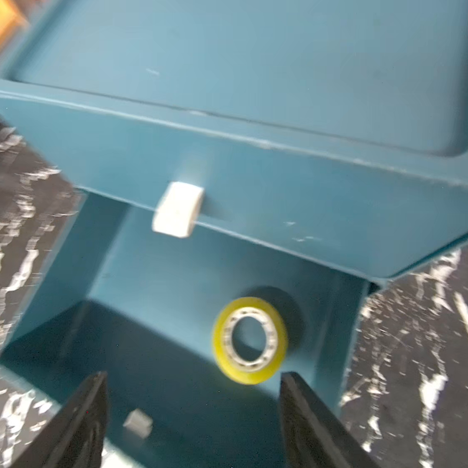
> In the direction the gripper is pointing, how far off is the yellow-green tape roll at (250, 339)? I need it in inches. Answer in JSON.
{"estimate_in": 3.1}
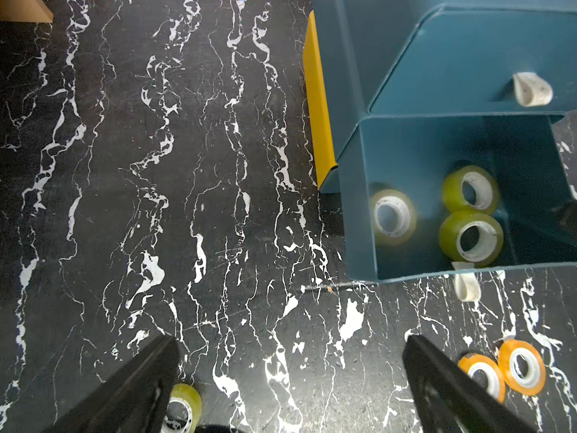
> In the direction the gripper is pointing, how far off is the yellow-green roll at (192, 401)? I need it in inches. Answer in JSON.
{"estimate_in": 2.8}
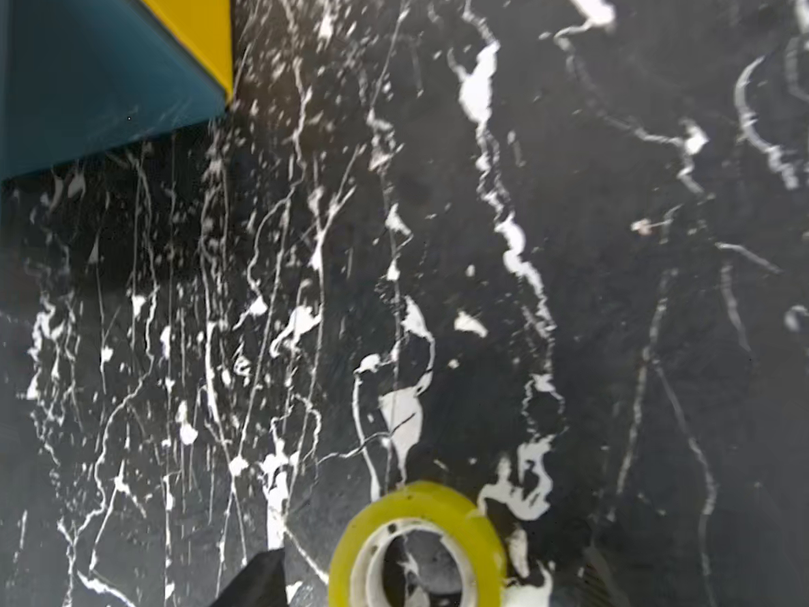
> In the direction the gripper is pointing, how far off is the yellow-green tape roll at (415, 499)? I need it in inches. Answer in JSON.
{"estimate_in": 1.1}
